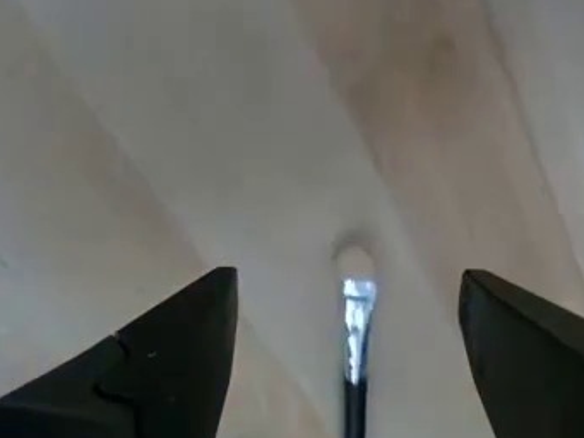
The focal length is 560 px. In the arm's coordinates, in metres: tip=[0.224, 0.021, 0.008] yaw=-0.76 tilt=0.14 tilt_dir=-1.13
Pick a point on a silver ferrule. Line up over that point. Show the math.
Silver ferrule: at (360, 290)
Where the gripper would land: (330, 234)
Error right in the image ~ 0.009 m
Error up in the image ~ -0.016 m
Image right, in the arm's axes = (cos(yaw), sin(yaw)) = (cos(-0.76), sin(-0.76)) = (0.725, -0.689)
Image up, in the arm's axes = (-sin(yaw), cos(yaw)) = (0.689, 0.725)
Move = error right * image right + error up * image up = 0.009 * (0.725, -0.689) + (-0.016) * (0.689, 0.725) = (-0.004, -0.018) m
New position = tip + move = (0.224, 0.021) + (-0.004, -0.018) = (0.220, 0.003) m
Length of the move = sqrt((-0.004)**2 + (-0.018)**2) = 0.018 m
Lined up before moving (within 0.02 m)? 0.018 < 0.02, so yes
